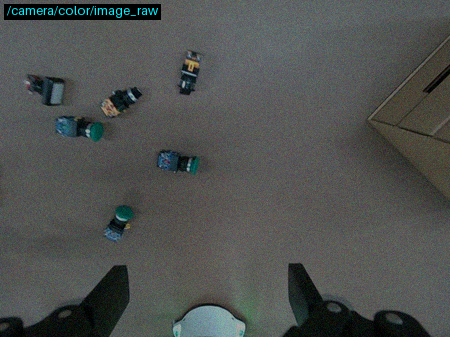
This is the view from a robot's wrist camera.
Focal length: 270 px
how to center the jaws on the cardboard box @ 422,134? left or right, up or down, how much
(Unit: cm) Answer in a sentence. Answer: The alignment correction needed for the cardboard box @ 422,134 in the gripper's frame is 29.9 cm right and 8.4 cm up.
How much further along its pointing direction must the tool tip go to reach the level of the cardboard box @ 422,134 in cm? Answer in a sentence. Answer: Looking down the gripper's axis, the fingertips are behind the cardboard box @ 422,134 by 23.8 cm.
